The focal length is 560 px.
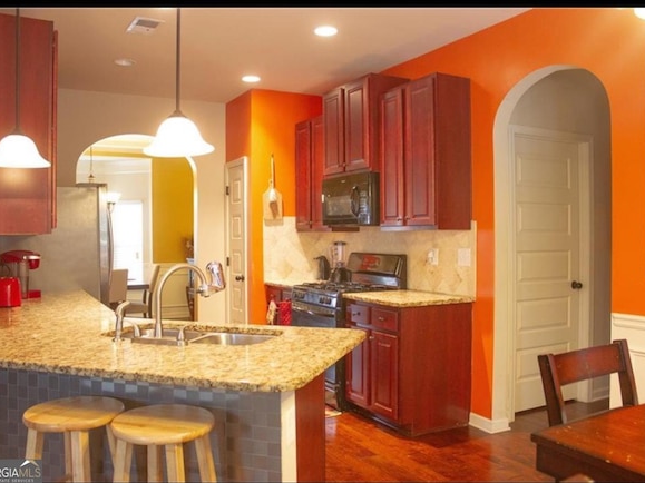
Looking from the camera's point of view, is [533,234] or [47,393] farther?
[533,234]

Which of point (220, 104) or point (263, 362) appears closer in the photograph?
point (263, 362)

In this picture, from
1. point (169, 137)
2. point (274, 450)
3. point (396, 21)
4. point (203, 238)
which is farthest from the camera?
point (203, 238)

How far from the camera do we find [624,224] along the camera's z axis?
2.89m

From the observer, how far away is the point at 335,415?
414 cm

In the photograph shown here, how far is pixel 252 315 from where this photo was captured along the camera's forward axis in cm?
536

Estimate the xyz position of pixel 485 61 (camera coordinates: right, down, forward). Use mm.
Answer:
(1124, -1243, 3834)

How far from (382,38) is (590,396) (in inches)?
126

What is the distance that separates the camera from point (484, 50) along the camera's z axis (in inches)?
151

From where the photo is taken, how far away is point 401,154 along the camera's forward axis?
4085 millimetres

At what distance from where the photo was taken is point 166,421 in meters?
1.92

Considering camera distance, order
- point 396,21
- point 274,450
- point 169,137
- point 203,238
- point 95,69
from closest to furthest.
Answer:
point 274,450
point 169,137
point 396,21
point 95,69
point 203,238

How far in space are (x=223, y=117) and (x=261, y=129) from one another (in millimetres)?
848

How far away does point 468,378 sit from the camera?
3.89 m

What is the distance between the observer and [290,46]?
4.19m

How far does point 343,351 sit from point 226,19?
2485mm

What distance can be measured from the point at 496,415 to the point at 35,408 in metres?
2.85

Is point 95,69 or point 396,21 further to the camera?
point 95,69

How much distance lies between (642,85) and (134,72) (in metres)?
3.94

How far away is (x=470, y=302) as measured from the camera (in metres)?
3.86

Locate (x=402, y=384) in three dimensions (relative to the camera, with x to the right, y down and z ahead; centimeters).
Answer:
(53, 94, 364)

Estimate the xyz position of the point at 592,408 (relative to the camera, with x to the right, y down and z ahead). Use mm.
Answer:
(2039, 1268, 4189)

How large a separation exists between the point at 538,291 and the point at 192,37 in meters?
3.15
